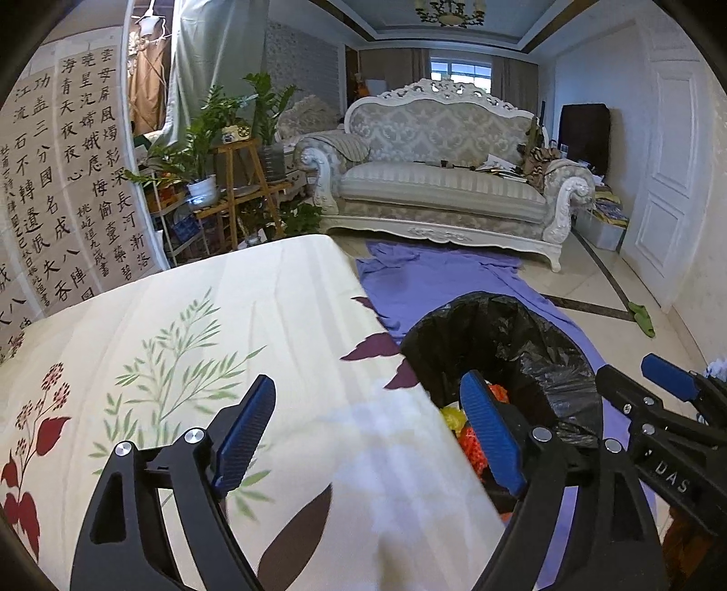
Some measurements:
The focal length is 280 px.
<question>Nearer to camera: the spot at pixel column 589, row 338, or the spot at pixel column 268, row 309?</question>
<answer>The spot at pixel column 268, row 309.</answer>
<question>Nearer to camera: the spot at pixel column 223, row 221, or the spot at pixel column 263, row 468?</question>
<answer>The spot at pixel column 263, row 468.</answer>
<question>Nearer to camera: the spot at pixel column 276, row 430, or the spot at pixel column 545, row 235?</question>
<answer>The spot at pixel column 276, row 430.</answer>
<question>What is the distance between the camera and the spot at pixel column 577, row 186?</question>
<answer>Around 45.9 inches.</answer>
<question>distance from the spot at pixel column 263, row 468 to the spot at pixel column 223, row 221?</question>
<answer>Around 64.6 inches.</answer>
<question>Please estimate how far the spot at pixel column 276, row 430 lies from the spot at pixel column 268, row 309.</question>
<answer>Around 5.6 inches.</answer>
